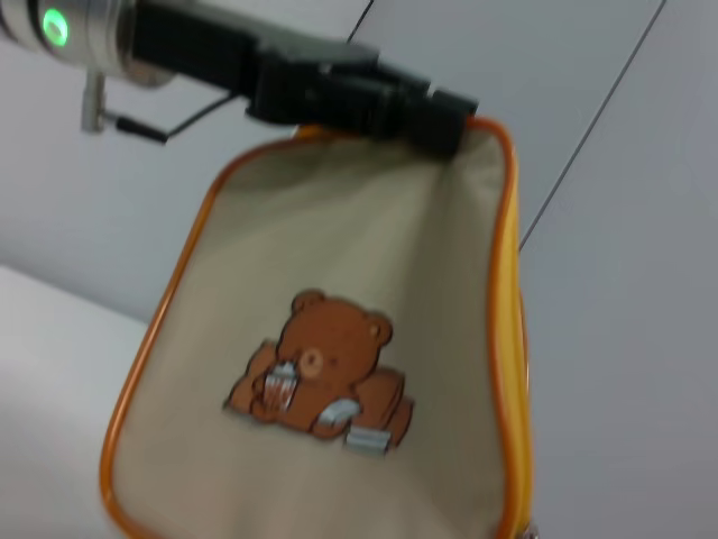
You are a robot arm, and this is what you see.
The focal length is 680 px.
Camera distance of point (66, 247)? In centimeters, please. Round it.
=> ~80 centimeters
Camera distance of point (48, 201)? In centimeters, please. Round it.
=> ~77 centimeters
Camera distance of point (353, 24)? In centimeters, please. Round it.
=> ~95 centimeters
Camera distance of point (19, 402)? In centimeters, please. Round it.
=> ~47 centimeters
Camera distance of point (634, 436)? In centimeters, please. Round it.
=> ~51 centimeters
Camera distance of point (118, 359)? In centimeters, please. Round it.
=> ~62 centimeters
